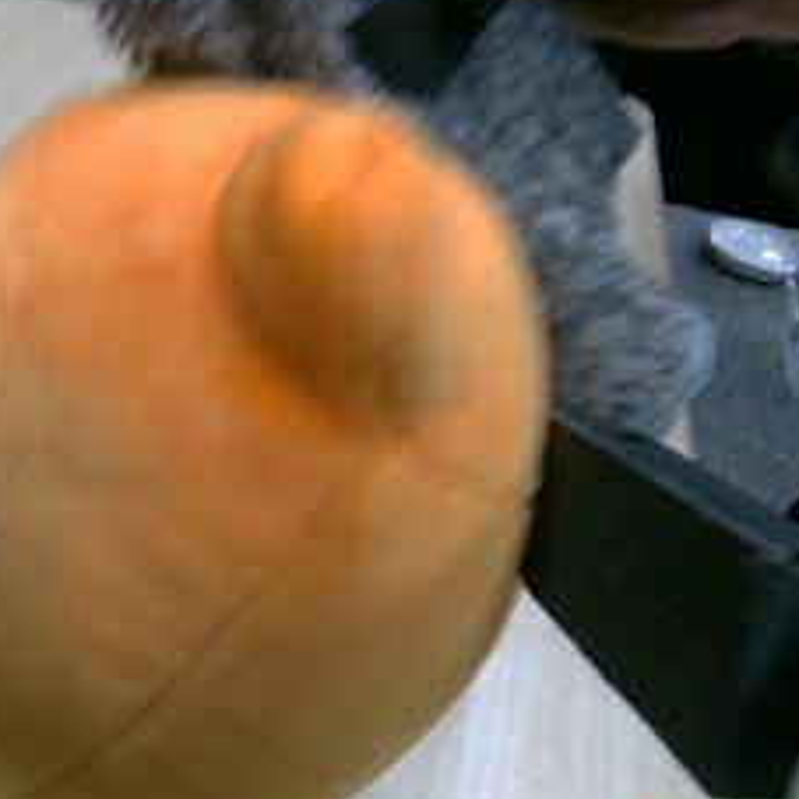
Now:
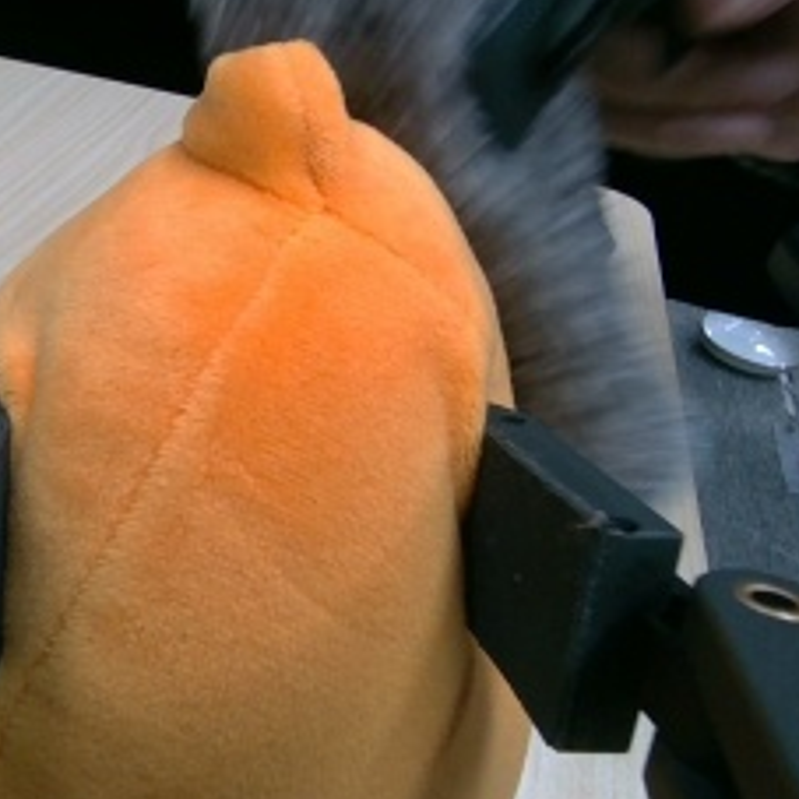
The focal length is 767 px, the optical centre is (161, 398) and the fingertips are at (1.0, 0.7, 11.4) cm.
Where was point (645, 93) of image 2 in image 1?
out of view
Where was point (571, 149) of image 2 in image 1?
[536, 59]
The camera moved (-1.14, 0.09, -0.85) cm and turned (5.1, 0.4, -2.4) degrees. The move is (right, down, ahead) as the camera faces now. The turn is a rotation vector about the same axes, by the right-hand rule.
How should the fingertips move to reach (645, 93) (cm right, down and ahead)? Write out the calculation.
In image 1: out of view, so can't triangulate
Depth by eye ≈ 18.9 cm
Right of the camera ≈ 12.1 cm
Down from the camera ≈ -7.6 cm
Offset = (right, down, depth) - fingertips = (12.1, -7.6, 18.9) - (1.0, 0.7, 11.4) = (11.1, -8.3, 7.5) cm
Would closing now pinch that exact spot? no
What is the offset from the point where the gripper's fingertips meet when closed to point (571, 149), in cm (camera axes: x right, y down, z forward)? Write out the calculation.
In image 1: (536, 59)
Lens distortion: small
With the camera's turn undone = (536, 59) rotated by (-5.1, -0.4, 2.4) degrees = (529, 154)
Disparity in x = 529 - 571 = -42 px
Pixels from centre = 529 - 161 = 368 px
Depth = (focal length × move right - pixels from centre × move ahead) / disparity = (767 × (-1.14) - 368 × (-0.85)) / (-42) = (-874.38 - (-312.8)) / (-42) = -561.58 / (-42) = 13.4 cm
Right of the camera = (x - centre x) × depth / focal length = (571 - 161) × 13.4 / 767 = 7.2 cm
Down from the camera = (y - centre y) × depth / focal length = (149 - 398) × 13.4 / 767 = -4.4 cm
Offset = (right, down, depth) - fingertips = (7.2, -4.4, 13.4) - (1.0, 0.7, 11.4) = (6.2, -5.1, 2.0) cm
Would closing now pinch that exact spot? no
